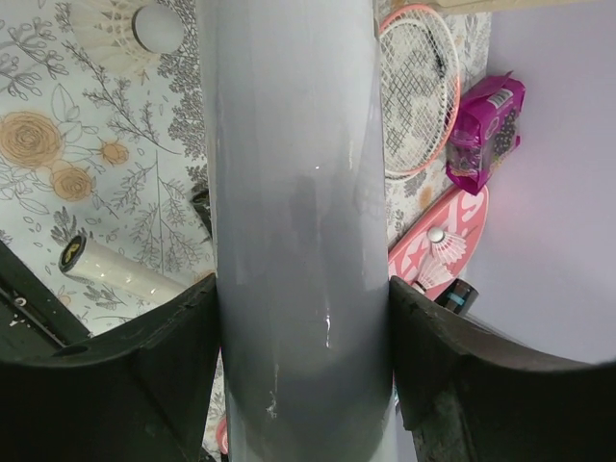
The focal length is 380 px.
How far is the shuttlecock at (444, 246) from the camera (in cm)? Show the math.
Real span ≈ 5.3 cm
Edges: (439, 260), (450, 233)
Span in the image = √((450 − 439)² + (260 − 233)²) = 29 px
Depth = focal length × real span ÷ span in the image = 380 × 5.3 ÷ 29 = 69.4 cm
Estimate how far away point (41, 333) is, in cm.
31.4
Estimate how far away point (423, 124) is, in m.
0.576
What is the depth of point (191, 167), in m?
0.349
